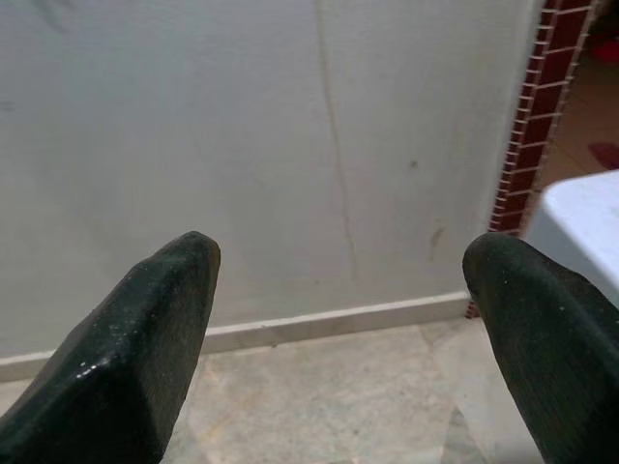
1. I'd like the distance from the camera to point (472, 379). Give it in inches. Leave out the unit.
33.5
2. I'd like the distance from the camera to point (178, 112). Give it in inches. Leave out the unit.
22.9
3. I'd like the distance from the camera to point (418, 287). Give it in inches. Leave out the unit.
35.1
4. I'd like the distance from the camera to point (481, 425). Give it in inches. Leave out the unit.
31.0
